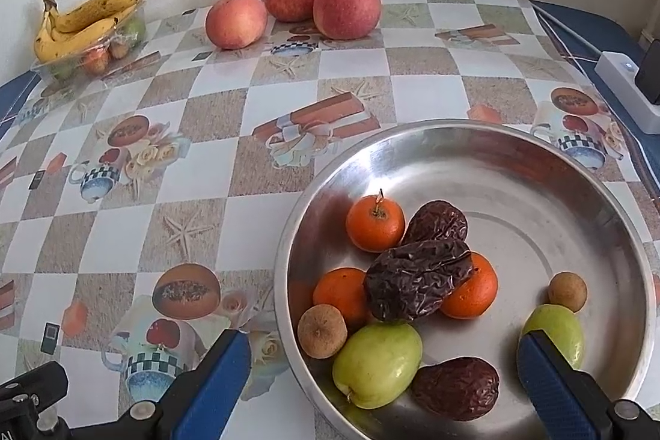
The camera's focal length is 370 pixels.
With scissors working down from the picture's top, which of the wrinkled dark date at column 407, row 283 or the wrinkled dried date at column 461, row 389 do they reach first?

the wrinkled dark date

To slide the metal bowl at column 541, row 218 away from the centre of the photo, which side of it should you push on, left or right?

left

